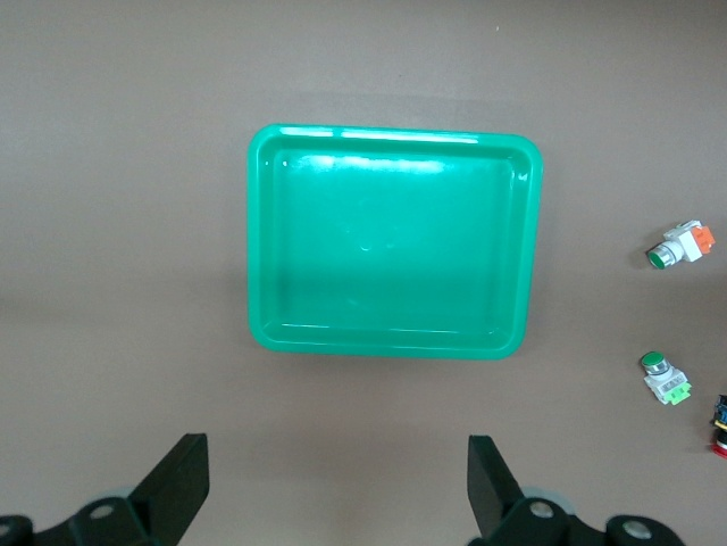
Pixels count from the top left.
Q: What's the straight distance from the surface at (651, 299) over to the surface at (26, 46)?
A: 80.3 centimeters.
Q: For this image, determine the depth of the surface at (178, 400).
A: 57.6 centimeters.
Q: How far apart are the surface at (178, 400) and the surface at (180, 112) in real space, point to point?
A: 36.2 centimeters.
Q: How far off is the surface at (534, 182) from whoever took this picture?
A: 49.6 centimeters.
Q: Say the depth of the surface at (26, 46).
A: 49.7 centimeters.
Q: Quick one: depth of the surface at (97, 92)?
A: 50.6 centimeters.
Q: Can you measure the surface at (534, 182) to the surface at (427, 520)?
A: 47.0 centimeters.
